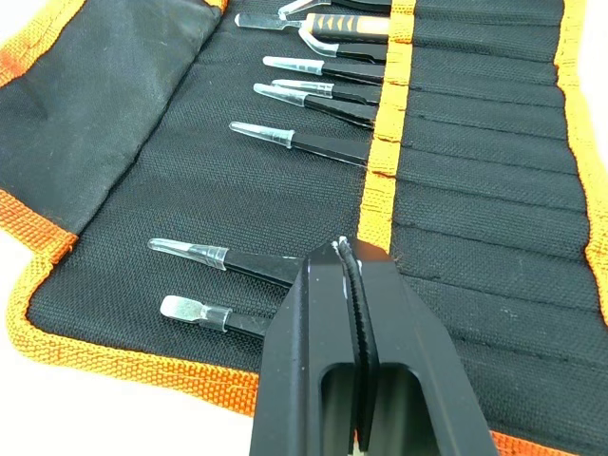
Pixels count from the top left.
Distance of the spot at pixel (x=148, y=121) from the lens?
1) 26.6 cm
2) 14.6 cm
3) 8.0 cm
4) 4.4 cm
=> 2
Depth to the spot at pixel (x=288, y=245), please.
1) 21.7 cm
2) 11.4 cm
=> 2
depth check: the spot at pixel (x=539, y=418) vs the spot at pixel (x=559, y=233), which is farther
1) the spot at pixel (x=539, y=418)
2) the spot at pixel (x=559, y=233)
=> 2
From the spot at pixel (x=148, y=121), how far is the spot at pixel (x=482, y=177)?
1) 12.4 cm
2) 7.3 cm
=> 1
Estimate depth: the spot at pixel (x=482, y=177).
1) 3.2 cm
2) 6.3 cm
3) 12.2 cm
=> 3
In this image, is the spot at pixel (x=101, y=163) over 5.9 cm away from the camera?
1) No
2) Yes
=> 2
Please tell me the depth of the spot at pixel (x=456, y=313) as seen from the camera.
1) 9.9 cm
2) 4.0 cm
3) 6.3 cm
=> 1
Taking depth into account, what's the distance between the spot at pixel (x=456, y=313) and the spot at pixel (x=288, y=245)?
1) 3.2 cm
2) 2.1 cm
3) 8.0 cm
4) 5.1 cm
=> 4
